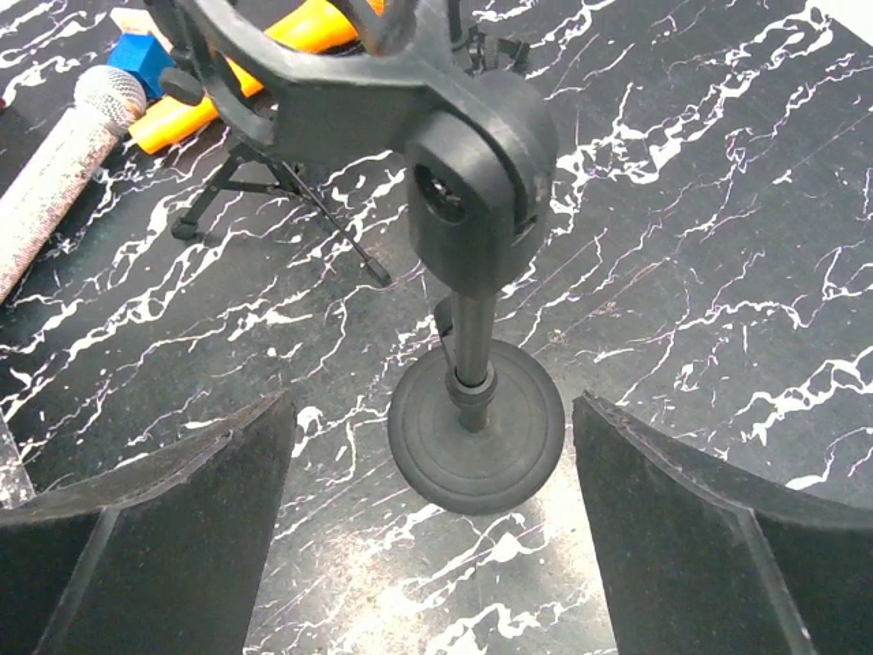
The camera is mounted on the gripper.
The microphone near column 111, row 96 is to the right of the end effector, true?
No.

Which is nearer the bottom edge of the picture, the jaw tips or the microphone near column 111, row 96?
The jaw tips.

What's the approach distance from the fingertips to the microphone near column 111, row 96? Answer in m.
0.334 m.

